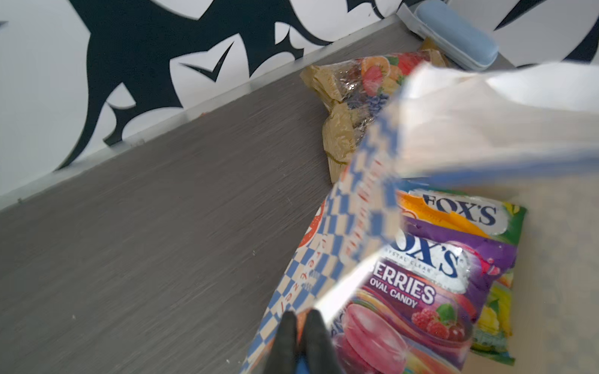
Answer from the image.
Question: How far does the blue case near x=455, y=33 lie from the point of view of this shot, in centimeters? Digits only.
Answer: 47.1

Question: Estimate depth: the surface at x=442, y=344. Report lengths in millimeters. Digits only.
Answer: 178

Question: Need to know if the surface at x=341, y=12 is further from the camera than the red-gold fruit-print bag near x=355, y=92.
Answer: yes

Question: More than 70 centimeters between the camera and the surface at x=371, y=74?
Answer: no

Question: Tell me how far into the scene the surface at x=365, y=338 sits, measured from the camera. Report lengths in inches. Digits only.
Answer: 7.6

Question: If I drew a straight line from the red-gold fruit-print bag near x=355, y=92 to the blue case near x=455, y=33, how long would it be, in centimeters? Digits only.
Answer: 26.5

